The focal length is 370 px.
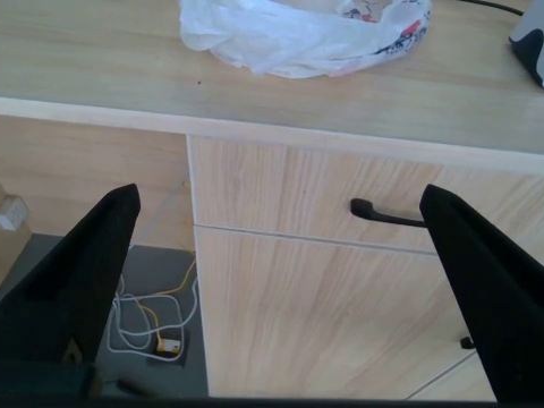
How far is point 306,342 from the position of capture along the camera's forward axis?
663 millimetres

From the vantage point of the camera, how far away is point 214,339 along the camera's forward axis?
68.3 cm

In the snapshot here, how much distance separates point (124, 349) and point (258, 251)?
0.88m

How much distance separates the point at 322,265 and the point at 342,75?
0.23m

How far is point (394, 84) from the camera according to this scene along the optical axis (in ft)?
1.26

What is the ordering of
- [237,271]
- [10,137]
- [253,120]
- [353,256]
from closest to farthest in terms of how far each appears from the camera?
[253,120]
[353,256]
[237,271]
[10,137]

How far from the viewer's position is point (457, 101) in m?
0.37

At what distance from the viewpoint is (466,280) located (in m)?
0.11

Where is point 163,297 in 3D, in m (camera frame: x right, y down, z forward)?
(-0.359, 0.309, 1.218)

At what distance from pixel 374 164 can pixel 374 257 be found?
153mm

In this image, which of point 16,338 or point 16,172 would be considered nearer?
point 16,338

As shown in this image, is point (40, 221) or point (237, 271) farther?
point (40, 221)

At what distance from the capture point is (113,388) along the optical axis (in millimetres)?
1056

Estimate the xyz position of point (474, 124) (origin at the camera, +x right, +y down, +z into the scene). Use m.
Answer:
(0.185, -0.073, 0.351)

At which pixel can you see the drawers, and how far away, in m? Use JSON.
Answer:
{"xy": [348, 272], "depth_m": 0.487}

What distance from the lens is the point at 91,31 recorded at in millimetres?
409

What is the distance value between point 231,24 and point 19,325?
28.3 cm

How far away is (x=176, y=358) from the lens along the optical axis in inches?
43.73
